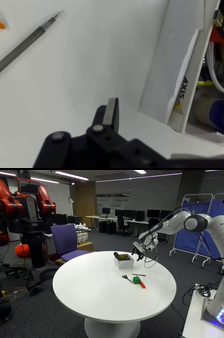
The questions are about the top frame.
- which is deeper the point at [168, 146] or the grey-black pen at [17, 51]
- The point at [168, 146]
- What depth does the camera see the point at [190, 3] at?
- 235 mm
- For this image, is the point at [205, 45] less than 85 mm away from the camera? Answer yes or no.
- No
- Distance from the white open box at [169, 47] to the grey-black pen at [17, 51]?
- 168 mm
